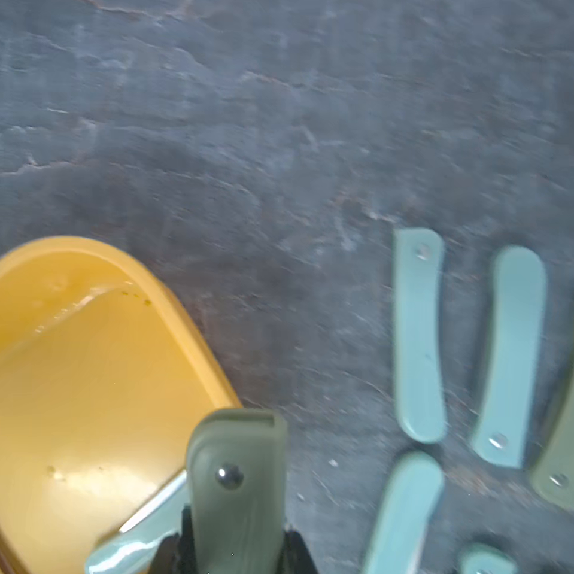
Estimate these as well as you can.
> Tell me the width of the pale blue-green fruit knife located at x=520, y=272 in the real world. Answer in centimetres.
2.4 centimetres.
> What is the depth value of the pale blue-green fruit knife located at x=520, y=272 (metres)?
0.195 metres.
